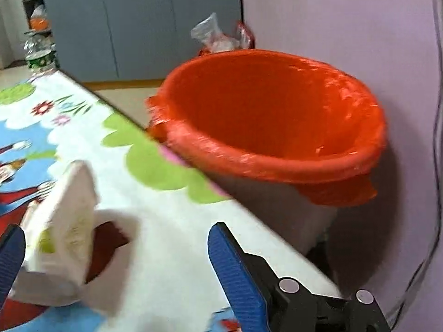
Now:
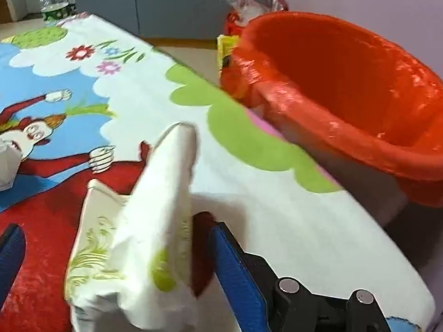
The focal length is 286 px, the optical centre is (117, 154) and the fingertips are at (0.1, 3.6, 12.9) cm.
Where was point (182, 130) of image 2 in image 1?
[77, 163]
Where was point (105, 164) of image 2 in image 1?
[47, 193]
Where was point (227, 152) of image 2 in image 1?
[135, 179]
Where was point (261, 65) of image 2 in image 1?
[166, 109]
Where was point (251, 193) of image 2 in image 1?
[147, 206]
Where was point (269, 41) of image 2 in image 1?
[195, 83]
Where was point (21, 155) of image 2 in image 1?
out of view
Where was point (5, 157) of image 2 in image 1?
out of view
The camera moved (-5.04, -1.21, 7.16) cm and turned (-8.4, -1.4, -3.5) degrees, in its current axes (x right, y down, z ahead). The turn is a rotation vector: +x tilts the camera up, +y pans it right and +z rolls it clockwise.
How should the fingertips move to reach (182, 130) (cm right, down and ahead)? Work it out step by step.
Same point in image 1: (77, 163)
Lens distortion: small
With the camera's turn undone = (77, 163) rotated by (8.4, 1.4, 3.5) degrees = (85, 119)
Shift in x = 85 - 182 = -97 px
Pixels from centre = 85 - 117 = -32 px
Depth = (focal length * move right - pixels from centre * move ahead) / shift = (286 * (-5.04) - (-32) * 7.16) / (-97) = (-1441.44 - (-229.12)) / (-97) = -1212.32 / (-97) = 12.5 cm
Right of the camera = (x - centre x) * depth / focal length = (182 - 117) * 12.5 / 286 = 2.8 cm
Down from the camera = (y - centre y) * depth / focal length = (130 - 154) * 12.5 / 286 = -1.0 cm
Offset = (right, down, depth) - fingertips = (2.8, -1.0, 12.5) - (0.1, 3.6, 12.9) = (2.7, -4.6, -0.4) cm
Between the fingers? no
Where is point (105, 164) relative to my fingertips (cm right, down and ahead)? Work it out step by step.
Same point in image 1: (47, 193)
Lens distortion: small
With the camera's turn undone = (47, 193) rotated by (8.4, 1.4, 3.5) degrees = (54, 147)
Shift in x = 54 - 105 = -51 px
Pixels from centre = 54 - 117 = -63 px
Depth = (focal length * move right - pixels from centre * move ahead) / shift = (286 * (-5.04) - (-63) * 7.16) / (-51) = (-1441.44 - (-451.08)) / (-51) = -990.36 / (-51) = 19.4 cm
Right of the camera = (x - centre x) * depth / focal length = (105 - 117) * 19.4 / 286 = -0.8 cm
Down from the camera = (y - centre y) * depth / focal length = (164 - 154) * 19.4 / 286 = 0.7 cm
Offset = (right, down, depth) - fingertips = (-0.8, 0.7, 19.4) - (0.1, 3.6, 12.9) = (-0.9, -2.9, 6.5) cm
Between the fingers? no
